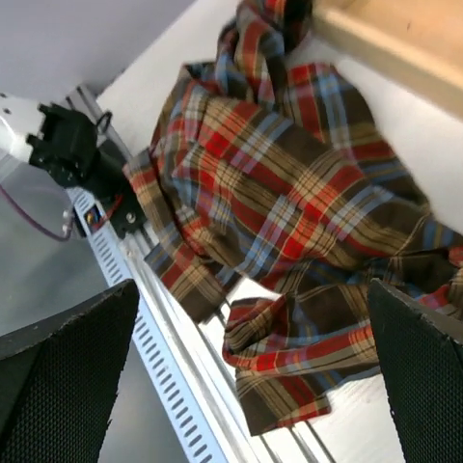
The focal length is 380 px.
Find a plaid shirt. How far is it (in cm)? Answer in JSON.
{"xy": [267, 180], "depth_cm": 35.6}
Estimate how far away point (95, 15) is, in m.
0.687
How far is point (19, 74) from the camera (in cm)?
68.6
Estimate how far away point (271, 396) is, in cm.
35.8
